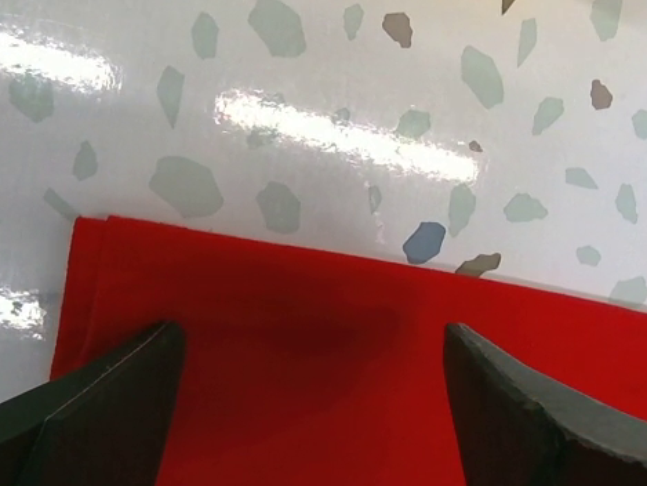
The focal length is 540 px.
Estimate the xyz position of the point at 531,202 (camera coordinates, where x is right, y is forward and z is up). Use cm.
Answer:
(7.1, 18.1, 1.4)

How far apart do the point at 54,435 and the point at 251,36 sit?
0.109m

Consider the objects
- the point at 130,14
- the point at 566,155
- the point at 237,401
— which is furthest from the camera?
the point at 566,155

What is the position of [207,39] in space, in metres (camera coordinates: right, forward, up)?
(-0.031, 0.143, 0.054)

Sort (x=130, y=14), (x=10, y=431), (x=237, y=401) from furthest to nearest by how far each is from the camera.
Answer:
(x=237, y=401) → (x=130, y=14) → (x=10, y=431)

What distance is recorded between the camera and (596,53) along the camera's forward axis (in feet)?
0.586

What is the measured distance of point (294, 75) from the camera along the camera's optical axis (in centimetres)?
15.1

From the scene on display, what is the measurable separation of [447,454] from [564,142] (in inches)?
4.50

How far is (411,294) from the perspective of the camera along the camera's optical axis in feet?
0.555

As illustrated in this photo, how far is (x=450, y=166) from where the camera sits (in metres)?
0.170

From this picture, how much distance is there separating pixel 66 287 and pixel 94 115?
4.5 cm

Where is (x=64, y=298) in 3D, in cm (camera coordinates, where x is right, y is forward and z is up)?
(-6.8, 14.3, -1.5)

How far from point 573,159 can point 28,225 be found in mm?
169

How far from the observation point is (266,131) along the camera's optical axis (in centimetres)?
15.2

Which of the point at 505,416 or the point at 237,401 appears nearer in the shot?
the point at 505,416

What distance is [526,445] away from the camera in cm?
8.4

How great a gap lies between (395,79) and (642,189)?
106mm

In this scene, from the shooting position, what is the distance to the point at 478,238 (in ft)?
0.580

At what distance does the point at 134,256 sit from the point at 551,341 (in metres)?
0.141

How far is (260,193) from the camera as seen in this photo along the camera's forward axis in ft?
0.505

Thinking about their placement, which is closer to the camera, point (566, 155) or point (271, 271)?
point (271, 271)

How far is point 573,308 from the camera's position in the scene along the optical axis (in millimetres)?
188
